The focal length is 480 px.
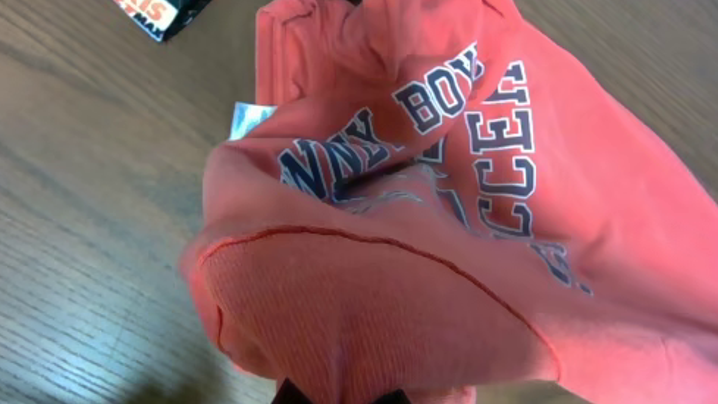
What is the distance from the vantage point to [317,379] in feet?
0.26

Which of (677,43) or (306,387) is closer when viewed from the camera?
(306,387)

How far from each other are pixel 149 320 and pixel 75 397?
60mm

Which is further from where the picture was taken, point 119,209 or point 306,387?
point 119,209

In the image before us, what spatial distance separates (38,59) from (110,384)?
0.21 m

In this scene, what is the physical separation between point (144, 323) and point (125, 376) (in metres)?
0.03

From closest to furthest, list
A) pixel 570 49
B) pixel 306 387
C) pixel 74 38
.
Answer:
pixel 306 387
pixel 74 38
pixel 570 49

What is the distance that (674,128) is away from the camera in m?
0.45

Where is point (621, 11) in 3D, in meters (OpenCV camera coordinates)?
(0.241, -0.176, 0.445)

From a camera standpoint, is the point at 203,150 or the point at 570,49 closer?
the point at 203,150

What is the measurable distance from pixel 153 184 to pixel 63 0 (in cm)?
13.4

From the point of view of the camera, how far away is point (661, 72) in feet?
1.48

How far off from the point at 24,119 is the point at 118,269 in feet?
0.36

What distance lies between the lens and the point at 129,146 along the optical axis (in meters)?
0.30

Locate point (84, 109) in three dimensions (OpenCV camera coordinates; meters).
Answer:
(-0.177, -0.060, 0.299)

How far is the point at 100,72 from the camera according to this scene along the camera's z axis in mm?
304

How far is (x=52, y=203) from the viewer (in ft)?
0.94

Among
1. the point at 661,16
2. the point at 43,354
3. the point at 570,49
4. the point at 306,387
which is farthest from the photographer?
the point at 661,16

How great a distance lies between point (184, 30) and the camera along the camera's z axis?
0.32 meters

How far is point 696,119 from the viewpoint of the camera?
0.46 meters

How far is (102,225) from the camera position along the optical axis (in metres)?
0.29

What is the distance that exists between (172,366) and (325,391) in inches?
10.22

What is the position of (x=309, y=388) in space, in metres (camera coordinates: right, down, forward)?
(-0.008, 0.029, 0.073)
